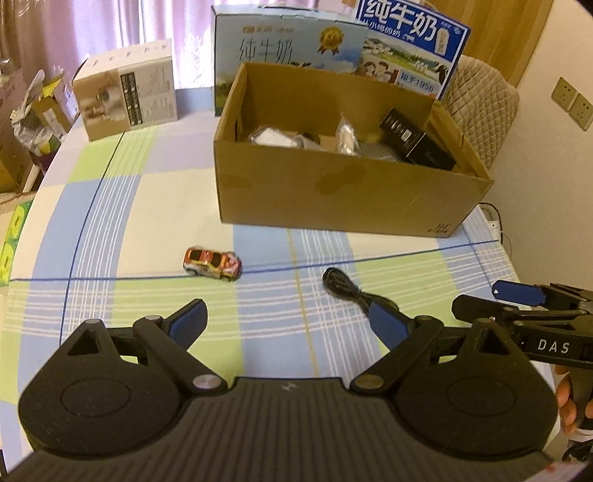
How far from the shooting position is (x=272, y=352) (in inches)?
10.23

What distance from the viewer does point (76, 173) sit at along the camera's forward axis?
0.350m

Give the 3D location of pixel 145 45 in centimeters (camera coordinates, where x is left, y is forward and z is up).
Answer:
(26.6, 36.9, 35.4)

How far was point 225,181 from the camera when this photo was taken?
0.902ft

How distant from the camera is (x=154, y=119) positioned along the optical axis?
42.5 centimetres

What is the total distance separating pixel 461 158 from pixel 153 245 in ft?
1.411

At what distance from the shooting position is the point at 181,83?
1208 millimetres

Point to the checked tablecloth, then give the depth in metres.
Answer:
(111, 208), 0.326 metres

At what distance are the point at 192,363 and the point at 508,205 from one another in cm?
105.8

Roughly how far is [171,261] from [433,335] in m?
0.289

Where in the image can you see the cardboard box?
(334, 193)

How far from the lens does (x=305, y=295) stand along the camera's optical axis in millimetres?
301

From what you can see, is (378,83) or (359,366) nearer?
(359,366)

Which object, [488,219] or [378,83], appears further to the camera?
[488,219]

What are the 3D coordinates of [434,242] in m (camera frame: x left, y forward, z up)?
(-0.215, 0.370, -0.009)

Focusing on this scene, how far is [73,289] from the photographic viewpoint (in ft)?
0.836

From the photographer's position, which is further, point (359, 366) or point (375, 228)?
point (375, 228)

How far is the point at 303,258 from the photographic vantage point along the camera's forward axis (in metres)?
0.327

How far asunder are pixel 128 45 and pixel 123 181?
113.0 centimetres
